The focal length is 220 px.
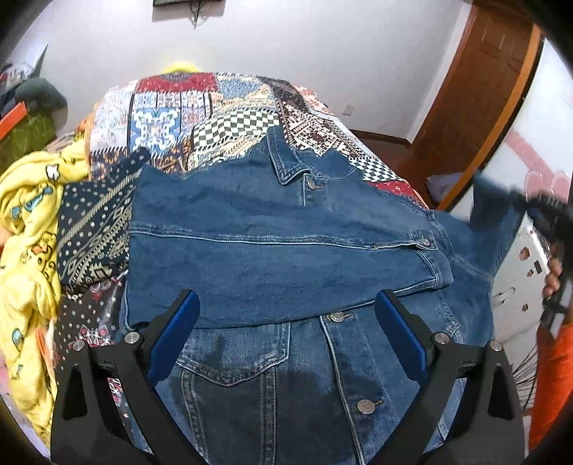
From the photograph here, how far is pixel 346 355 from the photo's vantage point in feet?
0.59

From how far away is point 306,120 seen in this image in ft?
1.86

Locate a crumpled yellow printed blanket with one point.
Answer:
(28, 229)

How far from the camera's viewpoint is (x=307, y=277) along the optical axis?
247 millimetres

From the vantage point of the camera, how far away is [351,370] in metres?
0.16

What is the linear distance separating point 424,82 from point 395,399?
240.0 centimetres

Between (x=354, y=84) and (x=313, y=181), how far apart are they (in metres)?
1.60

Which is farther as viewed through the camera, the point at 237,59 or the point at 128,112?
the point at 237,59

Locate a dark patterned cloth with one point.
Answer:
[93,229]

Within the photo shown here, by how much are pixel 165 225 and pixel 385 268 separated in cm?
29.9

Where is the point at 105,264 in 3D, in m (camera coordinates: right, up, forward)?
(-0.256, -0.045, 0.227)

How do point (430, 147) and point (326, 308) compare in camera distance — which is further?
point (430, 147)

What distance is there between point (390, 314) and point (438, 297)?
25.3 cm

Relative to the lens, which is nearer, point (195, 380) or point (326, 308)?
point (195, 380)

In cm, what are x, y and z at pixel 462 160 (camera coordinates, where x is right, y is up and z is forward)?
(157.5, 64.5, 143.1)

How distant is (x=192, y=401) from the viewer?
131 millimetres

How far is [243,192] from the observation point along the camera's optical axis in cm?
30.3

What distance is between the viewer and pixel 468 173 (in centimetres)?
90.1

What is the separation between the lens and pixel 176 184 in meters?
0.28
